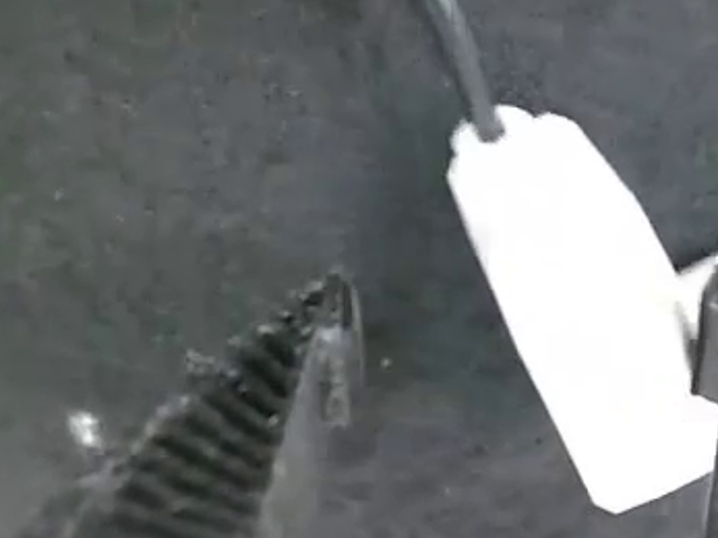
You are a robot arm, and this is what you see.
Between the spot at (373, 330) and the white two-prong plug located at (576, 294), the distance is 4.0cm.
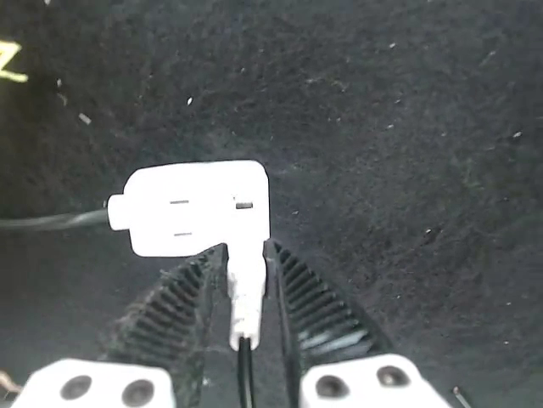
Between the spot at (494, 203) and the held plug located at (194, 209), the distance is 10.8cm.
